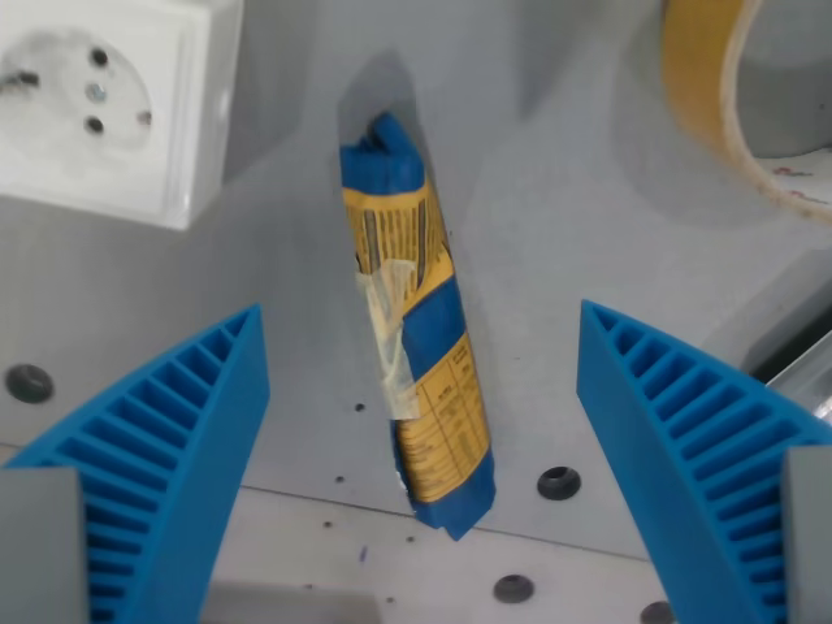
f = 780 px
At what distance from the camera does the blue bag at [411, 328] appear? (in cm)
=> 25.7 centimetres
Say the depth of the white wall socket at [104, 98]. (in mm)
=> 217 millimetres
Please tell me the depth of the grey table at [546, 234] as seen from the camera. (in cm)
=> 27.4 centimetres
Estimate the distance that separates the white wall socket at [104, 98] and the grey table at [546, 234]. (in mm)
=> 146 millimetres
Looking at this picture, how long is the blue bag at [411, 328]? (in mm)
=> 154 millimetres
